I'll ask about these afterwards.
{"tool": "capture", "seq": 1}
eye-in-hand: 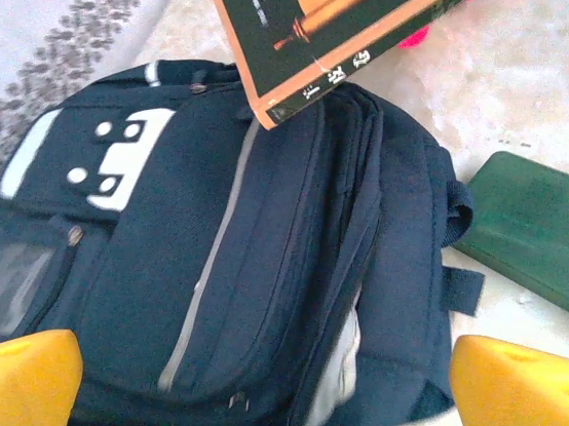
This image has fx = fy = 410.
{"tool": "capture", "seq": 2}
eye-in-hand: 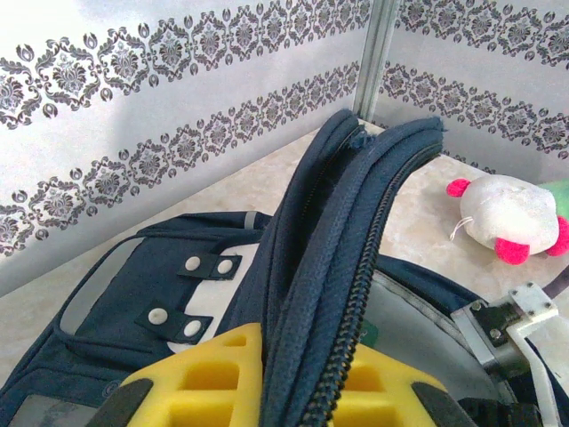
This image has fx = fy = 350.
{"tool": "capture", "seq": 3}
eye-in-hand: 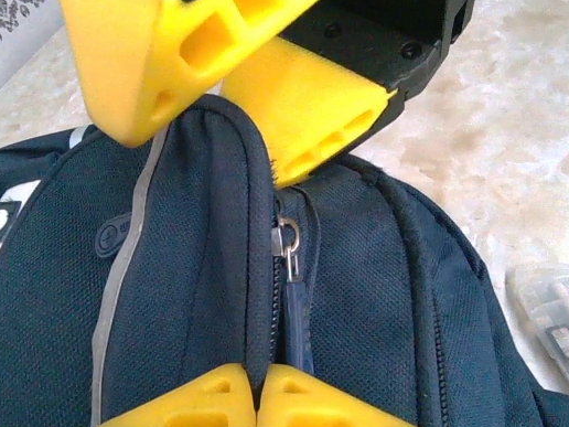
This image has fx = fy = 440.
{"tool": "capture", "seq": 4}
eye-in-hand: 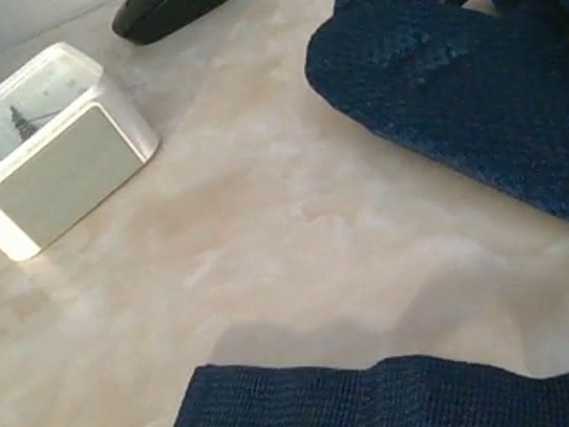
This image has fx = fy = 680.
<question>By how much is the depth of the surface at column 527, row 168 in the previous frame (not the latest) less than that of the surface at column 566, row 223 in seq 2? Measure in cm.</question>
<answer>12.8 cm</answer>
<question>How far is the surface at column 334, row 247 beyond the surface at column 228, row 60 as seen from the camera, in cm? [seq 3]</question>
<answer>about 3.0 cm</answer>
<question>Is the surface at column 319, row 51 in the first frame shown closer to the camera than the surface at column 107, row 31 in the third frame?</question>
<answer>no</answer>
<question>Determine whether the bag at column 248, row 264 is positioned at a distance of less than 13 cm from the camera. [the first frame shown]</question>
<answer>no</answer>
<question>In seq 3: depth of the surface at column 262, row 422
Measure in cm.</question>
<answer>about 6.6 cm</answer>
